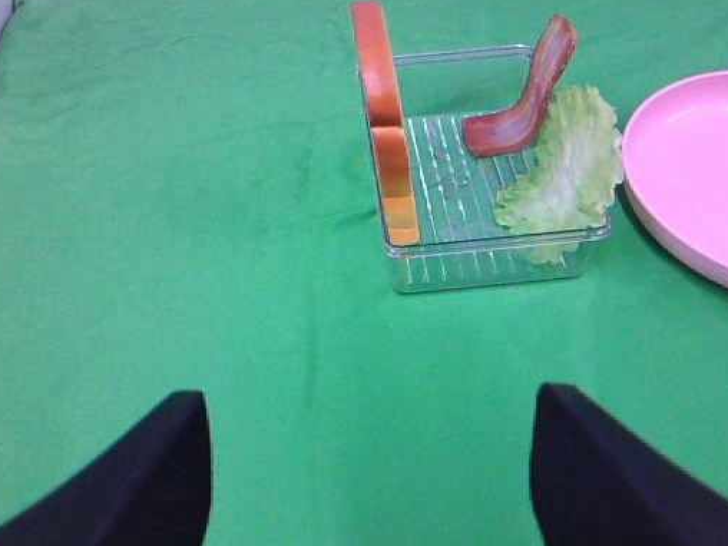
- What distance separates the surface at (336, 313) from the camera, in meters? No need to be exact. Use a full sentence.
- From the lens, the surface at (336, 313) is about 0.44 m away.
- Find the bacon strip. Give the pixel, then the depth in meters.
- (528, 89), 0.52 m
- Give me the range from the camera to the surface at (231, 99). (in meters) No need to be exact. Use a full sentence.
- Measured from the camera, the surface at (231, 99) is 0.57 m away.
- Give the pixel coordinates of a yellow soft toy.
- I can't spot any yellow soft toy.
